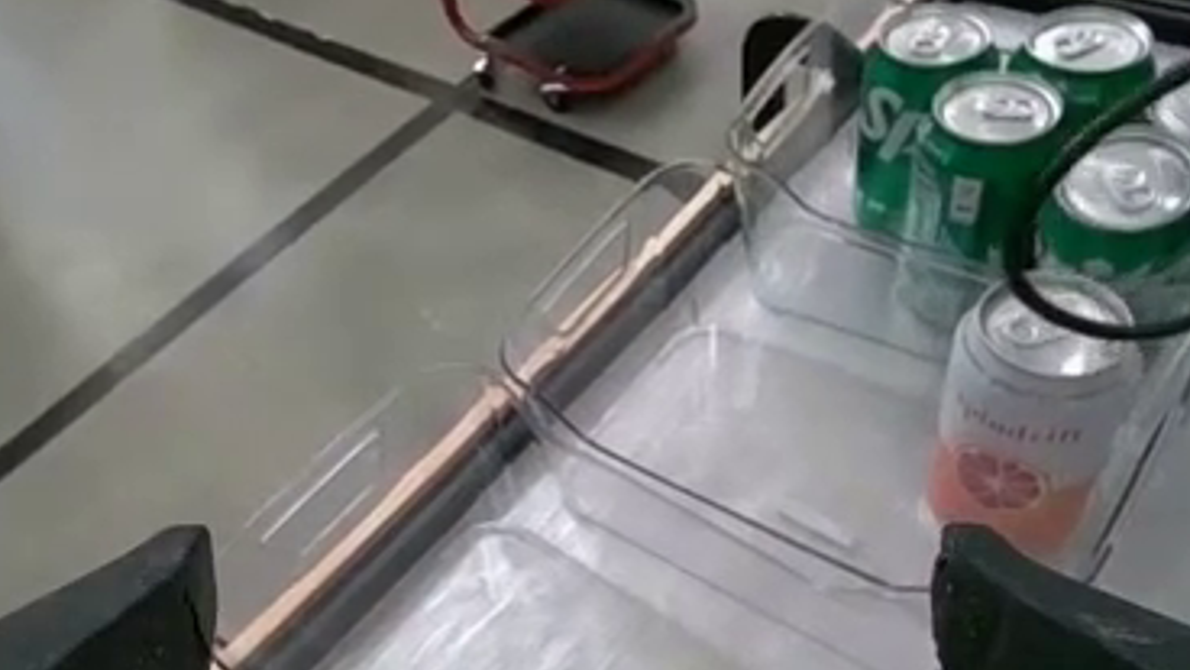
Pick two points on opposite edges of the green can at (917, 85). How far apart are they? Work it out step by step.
Physical size ≈ 11.2 cm
Edge pixels: (857, 198), (959, 7)
Apparent size = √((959 - 857)² + (198 - 7)²) = 217 px
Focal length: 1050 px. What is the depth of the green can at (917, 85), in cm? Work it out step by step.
Distance = focal length × physical size / apparent size = 1050 × 11.2 / 217 = 54.2 cm
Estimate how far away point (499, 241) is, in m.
2.047
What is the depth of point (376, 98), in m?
2.462
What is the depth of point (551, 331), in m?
0.590
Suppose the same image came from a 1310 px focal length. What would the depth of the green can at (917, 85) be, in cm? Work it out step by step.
Distance = focal length × physical size / apparent size = 1310 × 11.2 / 217 = 67.6 cm
